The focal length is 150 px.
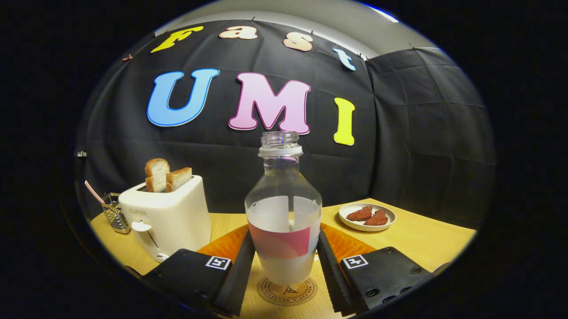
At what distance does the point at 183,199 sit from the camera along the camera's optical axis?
0.164 m

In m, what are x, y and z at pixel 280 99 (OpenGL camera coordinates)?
(-0.029, 0.311, -0.541)

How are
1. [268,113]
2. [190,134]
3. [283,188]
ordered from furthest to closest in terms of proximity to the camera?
1. [268,113]
2. [190,134]
3. [283,188]

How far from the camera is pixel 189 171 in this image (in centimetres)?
25.7

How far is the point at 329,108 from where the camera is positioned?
65.3cm

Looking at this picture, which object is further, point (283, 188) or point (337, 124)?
point (337, 124)

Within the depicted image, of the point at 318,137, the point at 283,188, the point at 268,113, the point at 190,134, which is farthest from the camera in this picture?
the point at 318,137

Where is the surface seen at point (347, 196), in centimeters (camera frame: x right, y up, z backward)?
(34.4, -20.7, -77.5)

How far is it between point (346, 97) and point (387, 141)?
17.41 inches

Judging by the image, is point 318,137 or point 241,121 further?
point 318,137

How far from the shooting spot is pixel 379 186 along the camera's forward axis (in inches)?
33.48

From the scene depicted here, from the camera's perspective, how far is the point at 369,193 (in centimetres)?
89.2

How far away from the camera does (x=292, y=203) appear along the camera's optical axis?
0.095m

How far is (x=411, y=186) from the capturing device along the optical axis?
0.657 meters

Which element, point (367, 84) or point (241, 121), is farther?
point (367, 84)

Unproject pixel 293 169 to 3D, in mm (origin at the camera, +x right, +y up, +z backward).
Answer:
(4, -4, -104)

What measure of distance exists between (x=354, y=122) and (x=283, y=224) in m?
0.827

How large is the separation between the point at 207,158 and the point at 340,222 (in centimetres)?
50.0

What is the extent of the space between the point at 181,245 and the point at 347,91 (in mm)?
995

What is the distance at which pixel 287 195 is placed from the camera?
0.096 meters

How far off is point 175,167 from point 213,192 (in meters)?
0.177

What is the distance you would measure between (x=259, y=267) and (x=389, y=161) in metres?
0.974

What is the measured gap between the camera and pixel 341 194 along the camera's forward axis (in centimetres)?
75.0
